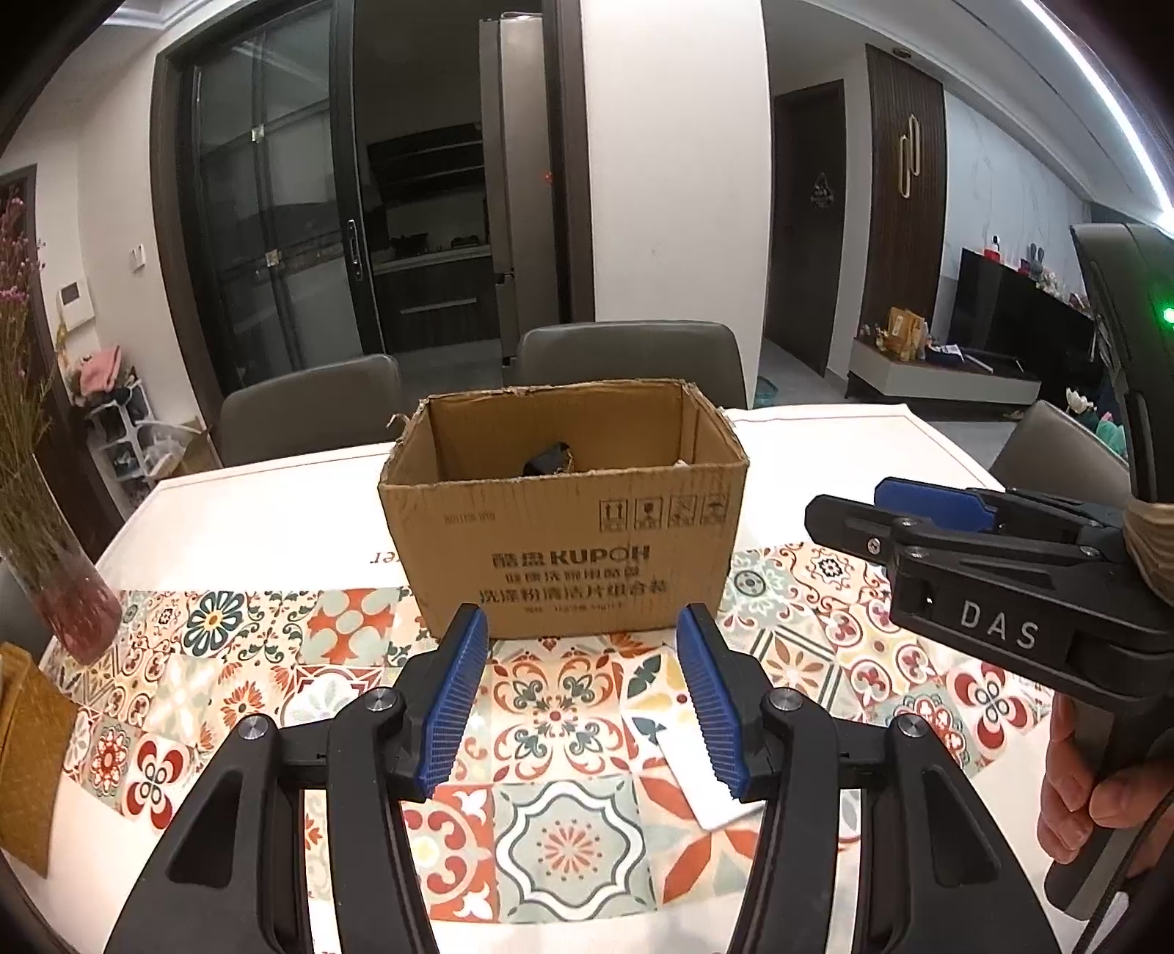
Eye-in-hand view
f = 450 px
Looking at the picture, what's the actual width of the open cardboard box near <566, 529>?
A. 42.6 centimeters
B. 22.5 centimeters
B.
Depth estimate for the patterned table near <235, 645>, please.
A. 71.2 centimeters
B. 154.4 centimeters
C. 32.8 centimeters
C.
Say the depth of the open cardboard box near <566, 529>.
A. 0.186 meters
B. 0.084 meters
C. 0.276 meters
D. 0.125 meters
C.
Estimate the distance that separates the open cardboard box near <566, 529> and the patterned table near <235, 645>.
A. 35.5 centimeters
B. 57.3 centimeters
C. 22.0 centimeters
A.
